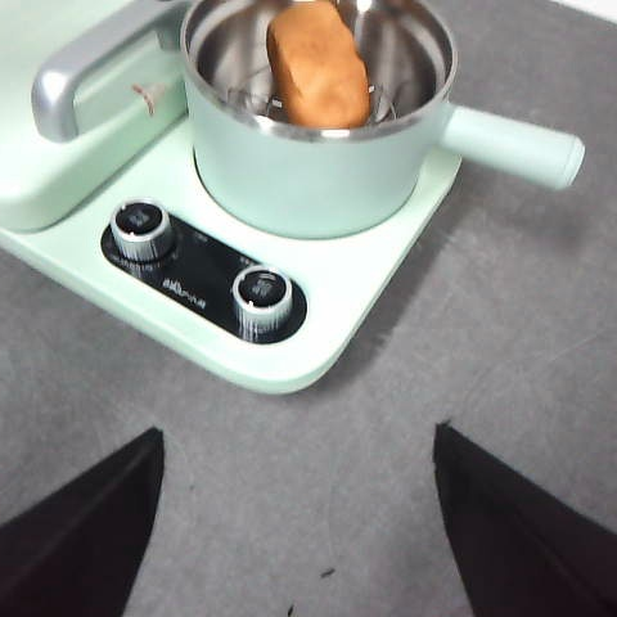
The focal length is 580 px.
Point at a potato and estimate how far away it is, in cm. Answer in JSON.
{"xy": [318, 63], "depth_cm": 32.6}
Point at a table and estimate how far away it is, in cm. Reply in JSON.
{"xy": [544, 320], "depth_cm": 40.5}
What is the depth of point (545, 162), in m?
0.324
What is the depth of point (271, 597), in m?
0.303
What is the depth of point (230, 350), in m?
0.315
